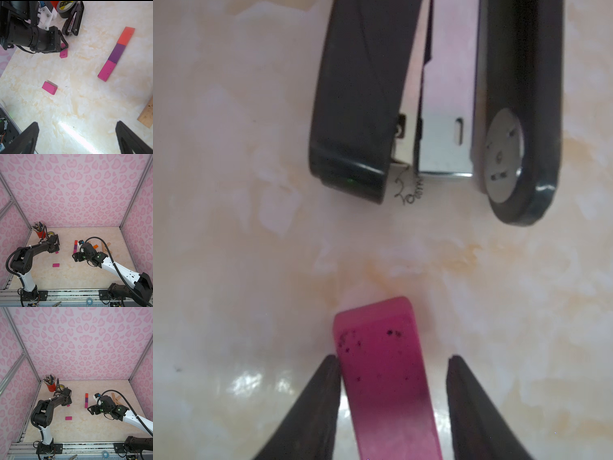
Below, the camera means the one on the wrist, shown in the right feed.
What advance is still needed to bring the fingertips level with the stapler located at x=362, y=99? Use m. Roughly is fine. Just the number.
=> 0.02
